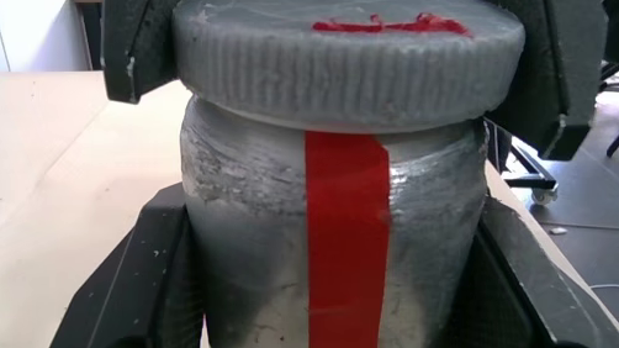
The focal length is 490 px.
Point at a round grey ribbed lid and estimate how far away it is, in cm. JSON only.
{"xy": [252, 52], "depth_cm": 5.6}
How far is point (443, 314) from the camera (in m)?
0.072
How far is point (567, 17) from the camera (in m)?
0.061
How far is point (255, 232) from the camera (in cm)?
6.3
